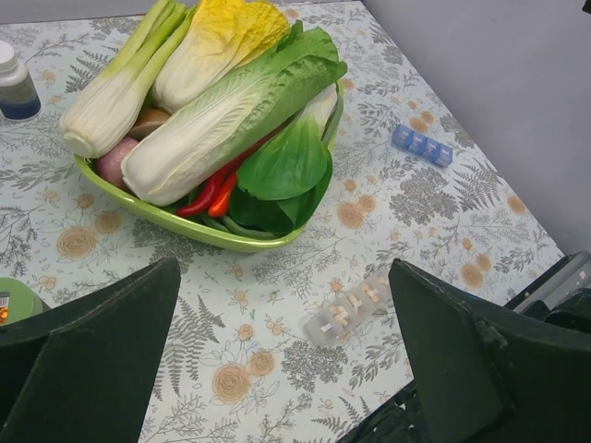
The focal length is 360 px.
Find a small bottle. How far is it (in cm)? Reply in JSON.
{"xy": [19, 99], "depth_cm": 43.1}
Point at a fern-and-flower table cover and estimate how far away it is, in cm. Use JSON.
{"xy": [243, 377], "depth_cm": 40.3}
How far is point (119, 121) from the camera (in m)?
0.37
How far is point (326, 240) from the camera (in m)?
0.52
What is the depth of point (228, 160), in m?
0.41
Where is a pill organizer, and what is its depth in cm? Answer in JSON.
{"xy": [352, 309], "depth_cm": 45.5}
